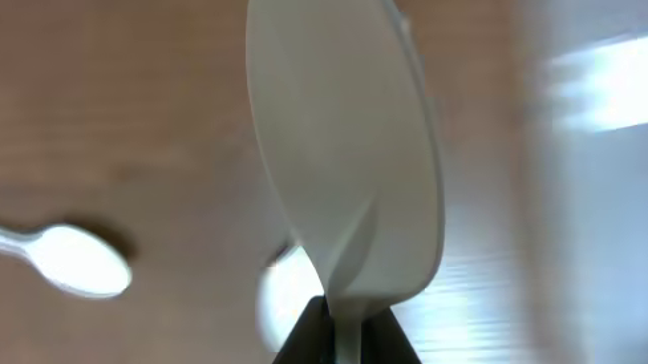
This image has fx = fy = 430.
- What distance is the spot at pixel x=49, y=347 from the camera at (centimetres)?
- approx. 29.3 centimetres
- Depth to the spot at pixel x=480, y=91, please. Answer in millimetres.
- approx. 224 millimetres
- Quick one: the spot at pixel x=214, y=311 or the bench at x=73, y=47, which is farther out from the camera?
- the spot at pixel x=214, y=311
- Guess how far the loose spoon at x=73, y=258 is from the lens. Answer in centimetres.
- approx. 25.9 centimetres
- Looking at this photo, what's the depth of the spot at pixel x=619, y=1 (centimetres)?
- approx. 20.4 centimetres
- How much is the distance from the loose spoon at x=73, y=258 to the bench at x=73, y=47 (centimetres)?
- approx. 12.0 centimetres
